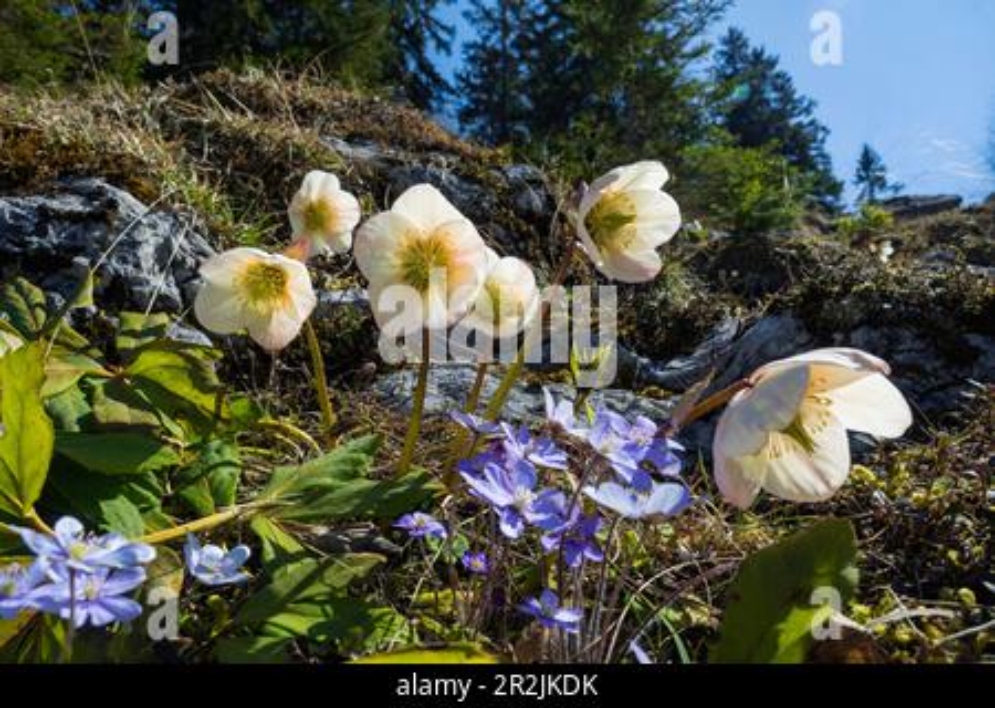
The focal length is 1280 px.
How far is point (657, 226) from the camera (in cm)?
57.8
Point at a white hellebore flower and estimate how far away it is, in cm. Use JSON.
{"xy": [803, 425], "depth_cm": 49.7}
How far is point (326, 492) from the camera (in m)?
0.520
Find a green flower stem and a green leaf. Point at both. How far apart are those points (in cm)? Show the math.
Green flower stem: pixel (525, 344), depth ≈ 56.4 cm
Green leaf: pixel (346, 487), depth ≈ 51.8 cm
Gap in the image plane ≈ 9.4 cm
Depth gap = 56.4 − 51.8 = 4.6 cm
Straight-line distance = √(gap in the image plane² + depth gap²) = √(9.4² + 4.6²) = 10.5 cm
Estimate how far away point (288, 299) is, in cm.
58.6
